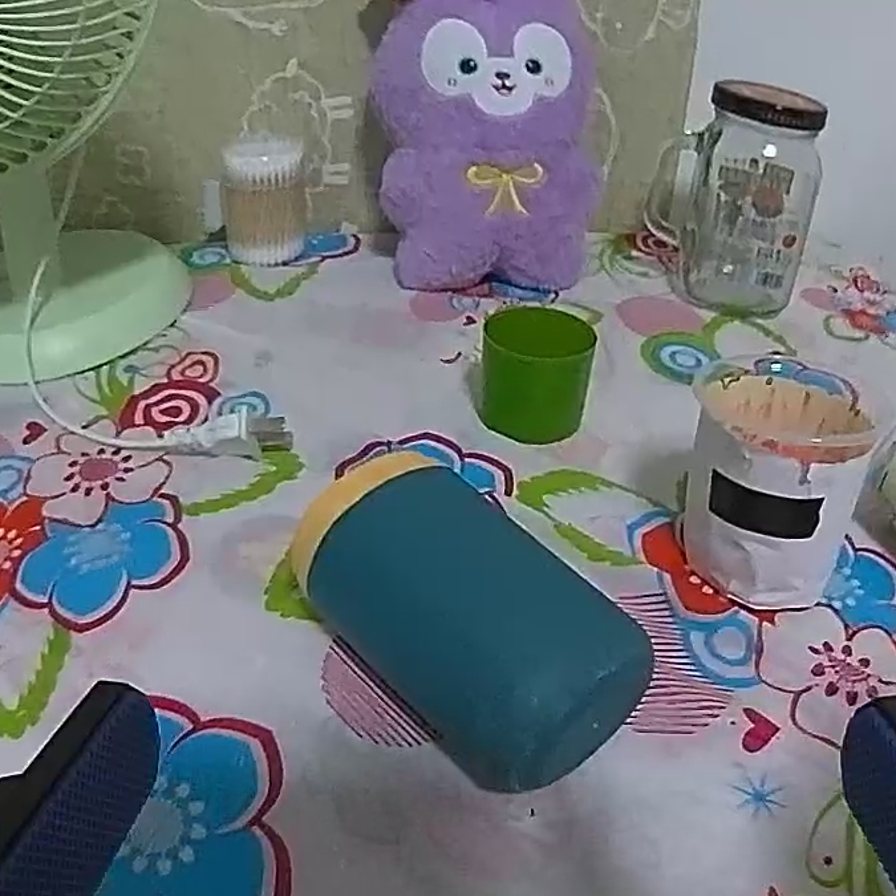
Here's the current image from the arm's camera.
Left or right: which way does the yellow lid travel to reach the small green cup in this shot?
right

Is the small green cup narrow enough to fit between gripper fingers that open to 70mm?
yes

